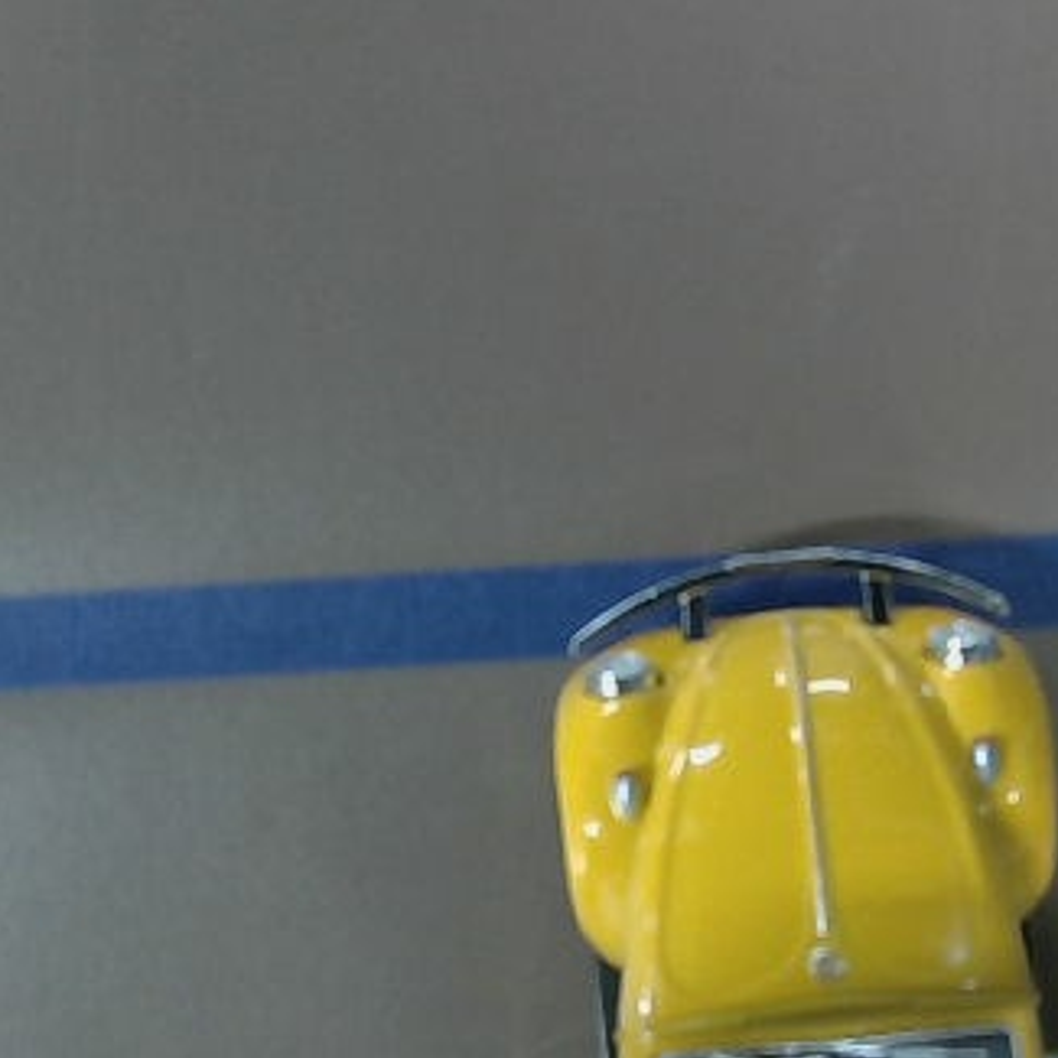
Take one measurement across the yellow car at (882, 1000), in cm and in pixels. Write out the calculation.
True size ≈ 3.7 cm
Opposite edges: (617, 1013), (1036, 994)
Size in the image = √((1036 − 617)² + (1013 − 994)²) = 419 px
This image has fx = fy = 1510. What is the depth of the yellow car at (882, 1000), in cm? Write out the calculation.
Depth = focal length × true size ÷ size in the image = 1510 × 3.7 ÷ 419 = 13.3 cm
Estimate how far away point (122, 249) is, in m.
0.159
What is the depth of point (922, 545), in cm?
16.3
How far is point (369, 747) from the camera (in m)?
0.164
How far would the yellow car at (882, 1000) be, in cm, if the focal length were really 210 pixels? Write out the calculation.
Depth = focal length × true size ÷ size in the image = 210 × 3.7 ÷ 419 = 1.9 cm
